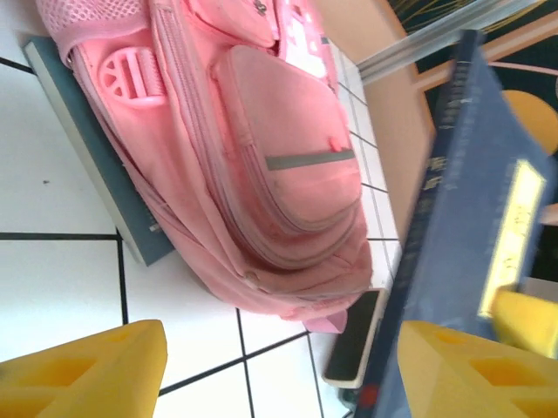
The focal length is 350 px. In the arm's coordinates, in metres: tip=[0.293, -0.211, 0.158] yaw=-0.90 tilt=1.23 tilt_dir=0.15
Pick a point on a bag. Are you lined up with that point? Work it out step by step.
Bag: pixel (279, 165)
Where the gripper would land if lowered vertically: (41, 361)
Offset right in the picture ~ 0.077 m
Offset up in the picture ~ 0.128 m
Picture right, in the arm's axes = (cos(yaw), sin(yaw)) = (cos(-0.90), sin(-0.90)) = (0.622, -0.783)
Picture up, in the arm's axes = (-sin(yaw), cos(yaw)) = (0.783, 0.622)
Move = offset right * picture right + offset up * picture up = 0.077 * (0.622, -0.783) + 0.128 * (0.783, 0.622) = (0.148, 0.019) m
New position = tip + move = (0.293, -0.211) + (0.148, 0.019) = (0.441, -0.192) m
Distance to move = sqrt(0.148**2 + 0.019**2) = 0.149 m
Lined up (within 0.02 m)? 0.149 >= 0.02, so no
